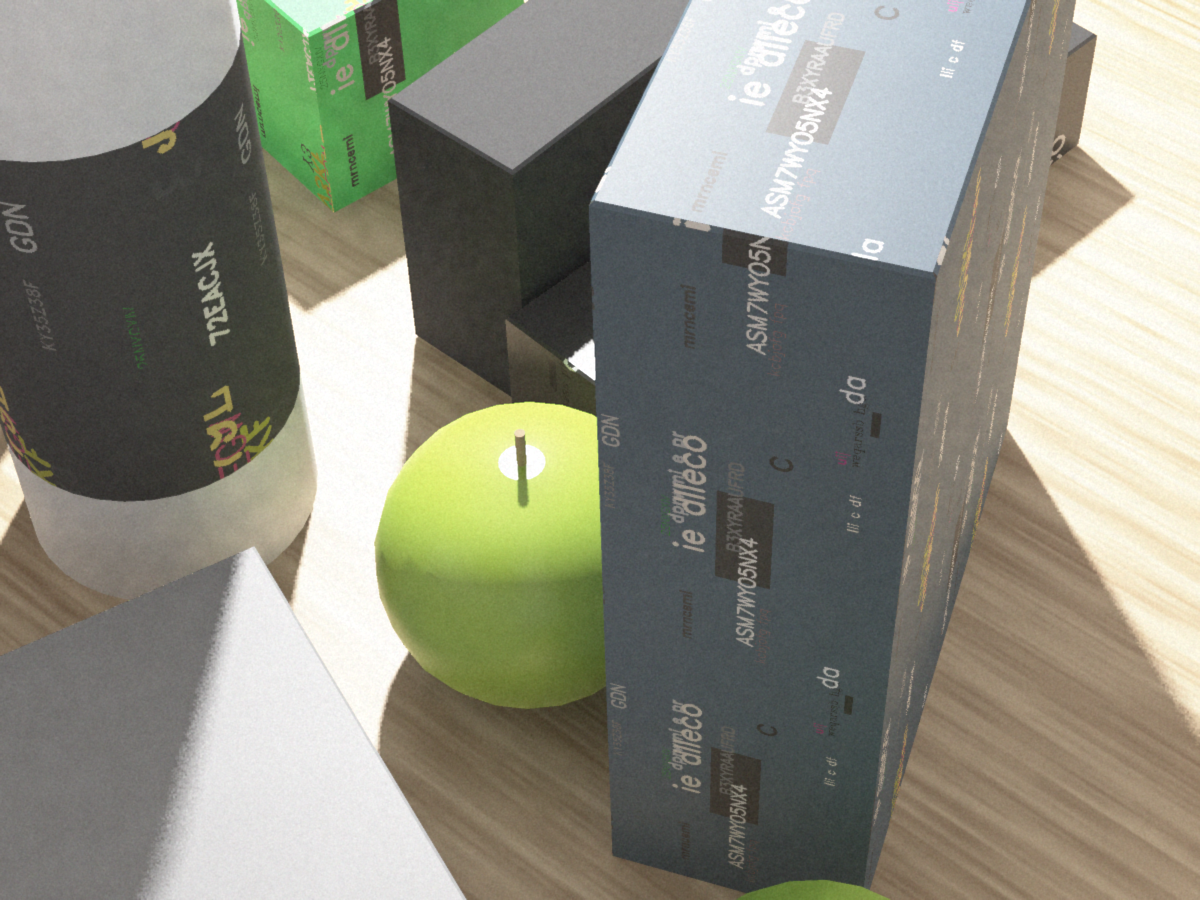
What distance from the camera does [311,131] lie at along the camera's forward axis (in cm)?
67.7

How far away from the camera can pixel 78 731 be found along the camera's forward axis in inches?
20.06

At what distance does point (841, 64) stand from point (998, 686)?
0.214 metres

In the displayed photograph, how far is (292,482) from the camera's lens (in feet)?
1.975

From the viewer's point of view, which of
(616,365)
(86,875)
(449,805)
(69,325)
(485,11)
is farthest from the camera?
(485,11)

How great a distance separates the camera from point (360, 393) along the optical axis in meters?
0.648

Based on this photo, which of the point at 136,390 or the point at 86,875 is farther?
the point at 136,390

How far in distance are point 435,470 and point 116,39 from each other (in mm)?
128

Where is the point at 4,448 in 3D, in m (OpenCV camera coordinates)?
(-0.161, 0.000, 0.637)

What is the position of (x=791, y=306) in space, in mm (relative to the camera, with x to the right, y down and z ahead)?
(32, -24, 395)

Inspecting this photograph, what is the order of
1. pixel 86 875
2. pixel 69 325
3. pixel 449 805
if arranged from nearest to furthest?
pixel 86 875 < pixel 69 325 < pixel 449 805

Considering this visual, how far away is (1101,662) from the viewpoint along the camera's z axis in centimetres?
58.3

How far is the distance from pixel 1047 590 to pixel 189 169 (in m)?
0.241

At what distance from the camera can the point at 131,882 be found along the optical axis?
19.08 inches

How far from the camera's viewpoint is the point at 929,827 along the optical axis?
0.553m

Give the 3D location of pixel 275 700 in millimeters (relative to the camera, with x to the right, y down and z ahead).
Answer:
(-71, 55, 514)

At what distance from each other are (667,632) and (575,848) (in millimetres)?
96

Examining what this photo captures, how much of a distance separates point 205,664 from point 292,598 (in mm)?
82

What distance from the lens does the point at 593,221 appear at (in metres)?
0.396

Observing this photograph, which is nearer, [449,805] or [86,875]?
[86,875]

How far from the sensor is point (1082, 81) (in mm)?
685

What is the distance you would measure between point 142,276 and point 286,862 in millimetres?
132
